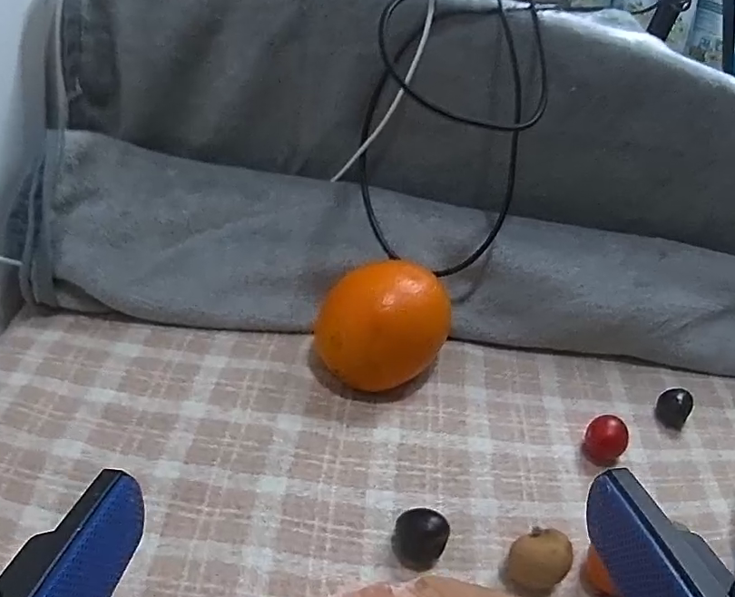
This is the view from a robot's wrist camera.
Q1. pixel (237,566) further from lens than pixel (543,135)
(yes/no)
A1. no

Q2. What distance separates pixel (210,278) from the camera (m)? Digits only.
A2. 0.312

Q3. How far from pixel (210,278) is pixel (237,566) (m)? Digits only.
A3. 0.168

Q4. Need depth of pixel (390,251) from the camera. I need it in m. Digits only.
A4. 0.327

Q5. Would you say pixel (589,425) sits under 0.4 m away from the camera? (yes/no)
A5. yes

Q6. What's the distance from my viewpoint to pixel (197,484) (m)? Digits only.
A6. 0.229

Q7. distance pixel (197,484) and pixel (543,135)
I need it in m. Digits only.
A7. 0.281

